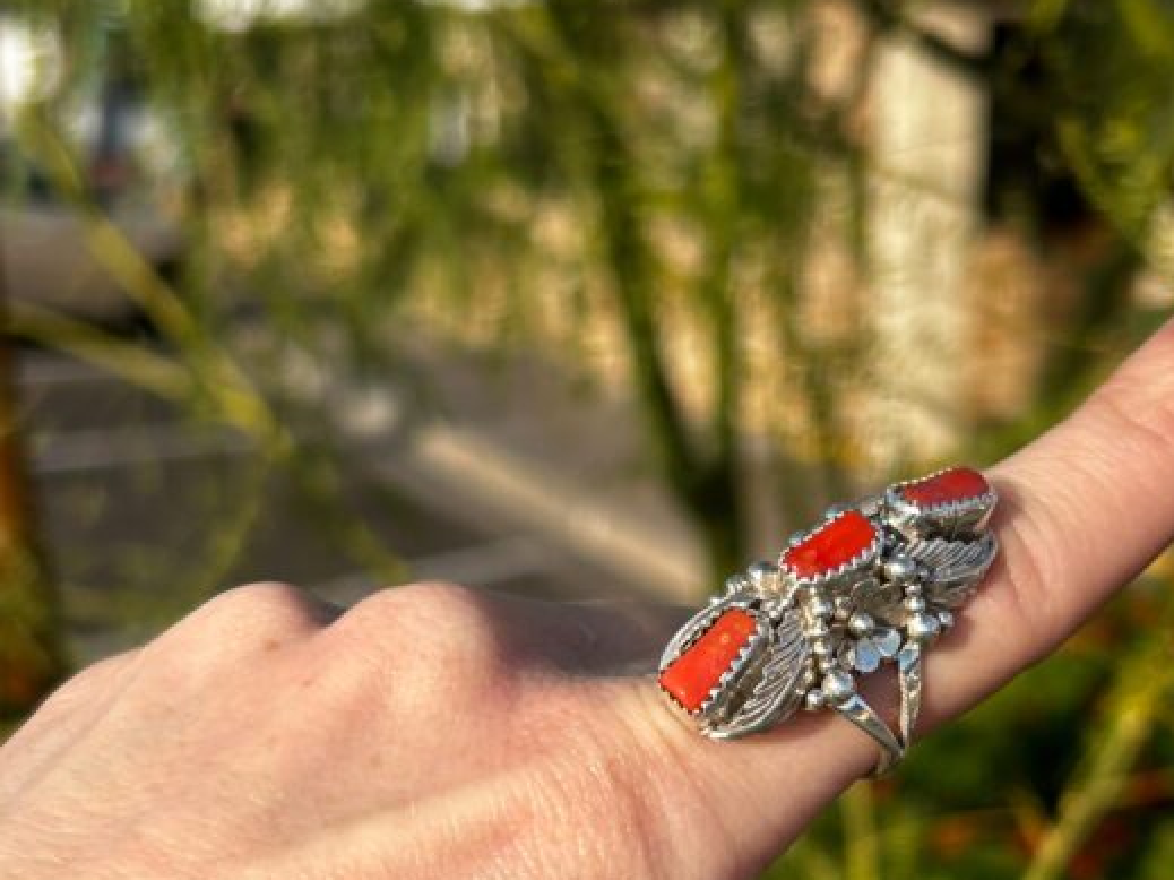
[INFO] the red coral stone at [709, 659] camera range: 247mm
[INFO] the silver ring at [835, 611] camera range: 253mm
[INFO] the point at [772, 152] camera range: 379mm
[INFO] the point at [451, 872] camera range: 238mm
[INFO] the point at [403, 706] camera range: 256mm
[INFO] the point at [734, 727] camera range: 246mm
